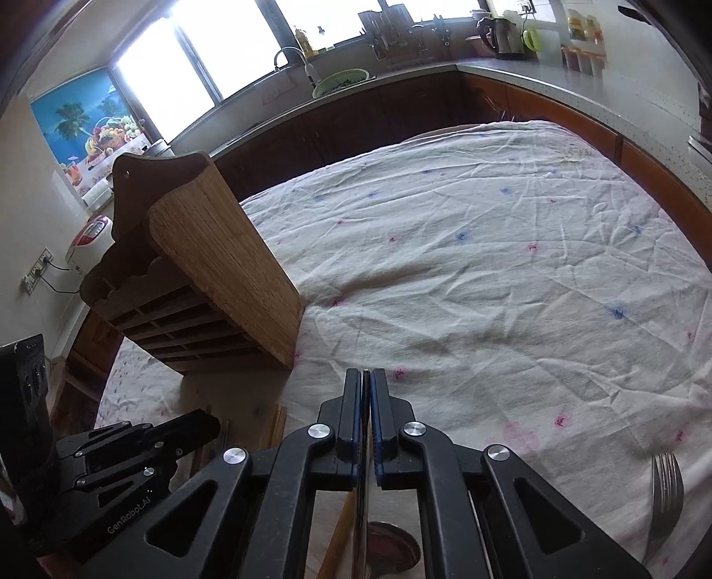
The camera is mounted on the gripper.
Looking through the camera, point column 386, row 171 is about 0.315 m away.
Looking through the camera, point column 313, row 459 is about 0.071 m away.
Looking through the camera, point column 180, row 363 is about 0.202 m away.
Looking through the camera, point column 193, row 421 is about 0.144 m away.
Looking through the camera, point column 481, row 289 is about 0.168 m away.
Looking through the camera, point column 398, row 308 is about 0.184 m away.
